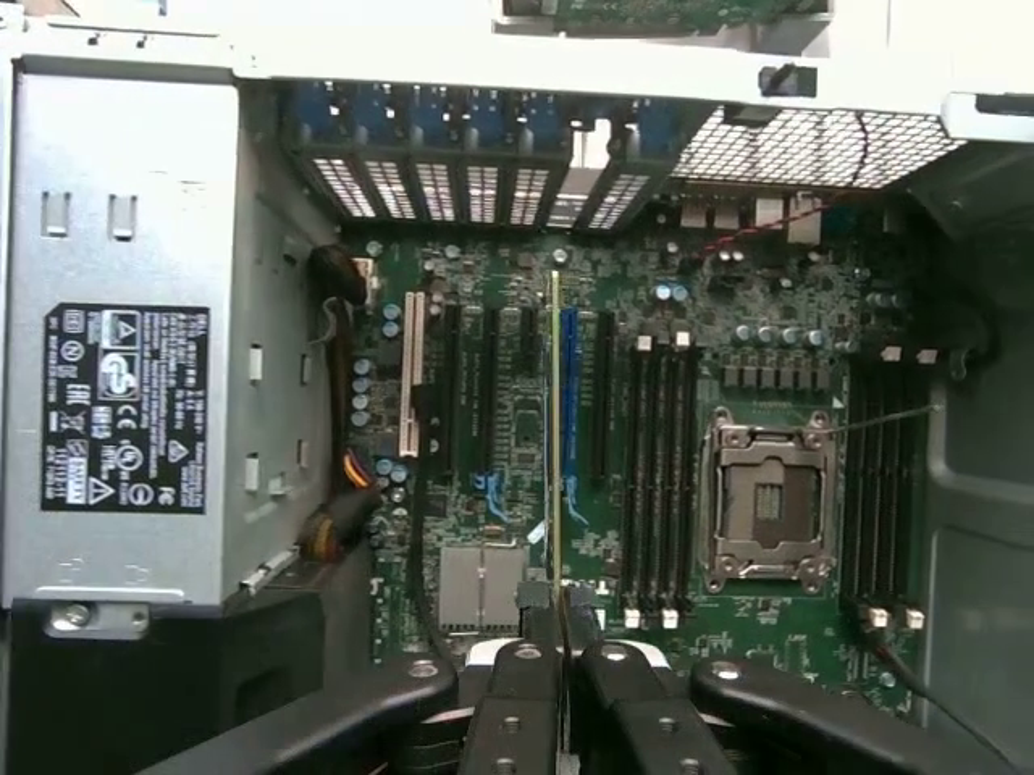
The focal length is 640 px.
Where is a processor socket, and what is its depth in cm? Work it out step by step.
Pixel: (769, 493)
Endpoints: (767, 578), (769, 427)
Size in pixels = sqrt((769 - 767)^2 + (578 - 427)^2) = 151 px
Physical size ≈ 8.3 cm
Distance = focal length * physical size / size in pixels = 640 * 8.3 / 151 = 35.2 cm
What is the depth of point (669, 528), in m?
0.347
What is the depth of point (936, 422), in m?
0.355
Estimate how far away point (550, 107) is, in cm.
22.2
